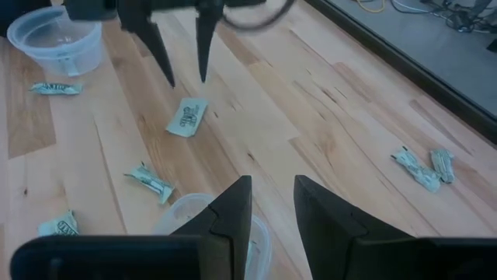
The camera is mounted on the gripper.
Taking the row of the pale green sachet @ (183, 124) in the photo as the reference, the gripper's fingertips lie below it.
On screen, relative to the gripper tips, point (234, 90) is higher.
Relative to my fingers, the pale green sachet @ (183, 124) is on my left.
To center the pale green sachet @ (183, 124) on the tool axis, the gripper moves 9.3 centimetres left and 3.6 centimetres down.
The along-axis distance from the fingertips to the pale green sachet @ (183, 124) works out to 20.7 centimetres.
